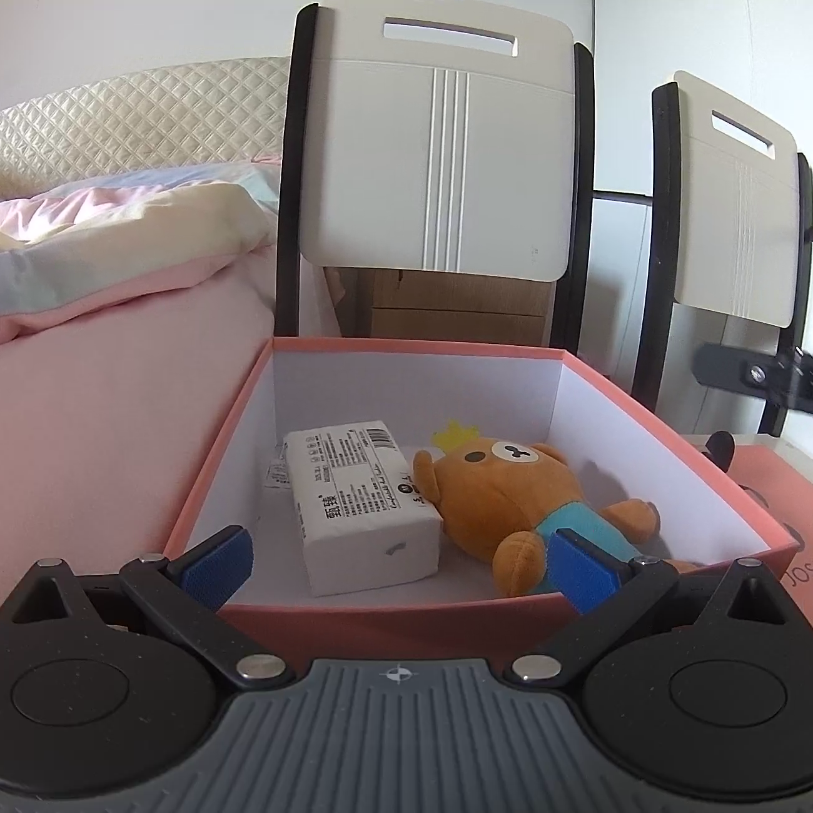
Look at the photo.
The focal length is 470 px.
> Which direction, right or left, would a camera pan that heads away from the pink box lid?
Left
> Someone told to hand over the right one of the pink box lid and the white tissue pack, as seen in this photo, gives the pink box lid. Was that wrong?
No
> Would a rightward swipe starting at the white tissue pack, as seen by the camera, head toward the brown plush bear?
Yes
